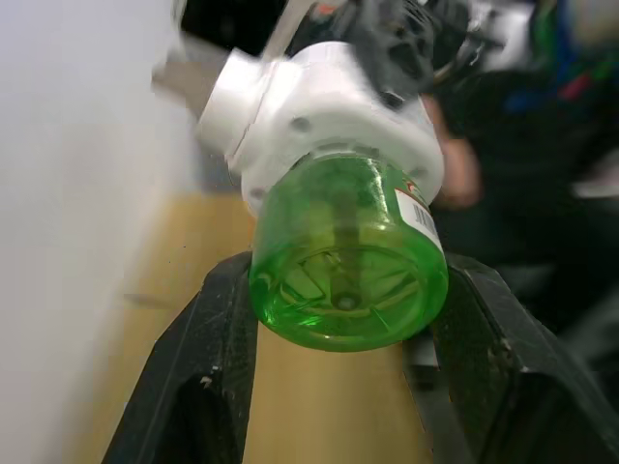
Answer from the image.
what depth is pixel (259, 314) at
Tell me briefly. Roughly 0.083 m from the viewpoint.
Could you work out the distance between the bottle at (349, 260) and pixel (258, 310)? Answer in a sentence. I'd say 0.023 m.
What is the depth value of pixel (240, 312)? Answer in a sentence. I'd estimate 0.074 m.
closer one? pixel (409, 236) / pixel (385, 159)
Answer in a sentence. Pixel (409, 236) is nearer.
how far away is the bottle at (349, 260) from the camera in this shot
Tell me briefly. Roughly 0.074 m from the viewpoint.
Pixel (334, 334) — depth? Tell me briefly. 0.087 m, roughly.
